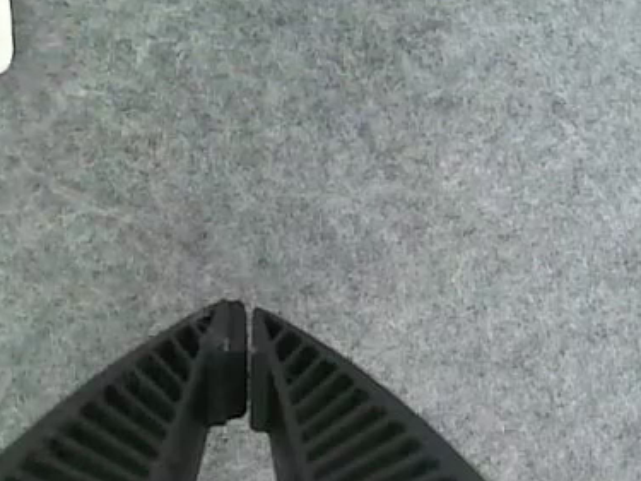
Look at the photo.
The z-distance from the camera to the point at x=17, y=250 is 23.1 cm.
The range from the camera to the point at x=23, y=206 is 23.1 cm.
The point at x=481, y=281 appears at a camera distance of 26.9 cm.
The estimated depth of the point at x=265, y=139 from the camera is 24.8 cm.
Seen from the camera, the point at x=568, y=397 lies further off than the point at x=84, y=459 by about 18.6 cm.
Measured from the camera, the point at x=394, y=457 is 9.7 cm away.
